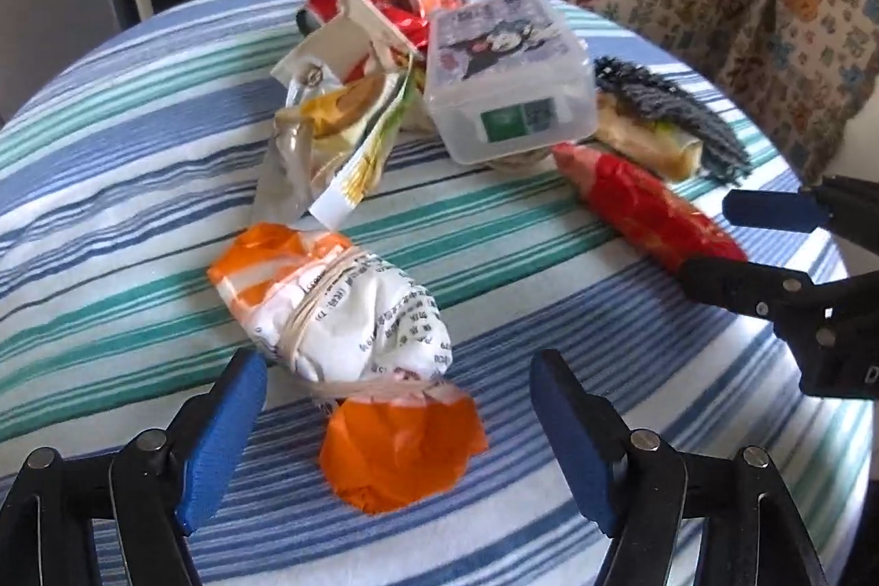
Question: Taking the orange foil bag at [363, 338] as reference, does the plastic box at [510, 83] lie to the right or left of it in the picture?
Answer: right

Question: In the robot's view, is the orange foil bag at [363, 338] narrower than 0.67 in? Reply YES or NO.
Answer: NO

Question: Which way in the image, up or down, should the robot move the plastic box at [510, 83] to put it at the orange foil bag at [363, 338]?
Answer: down

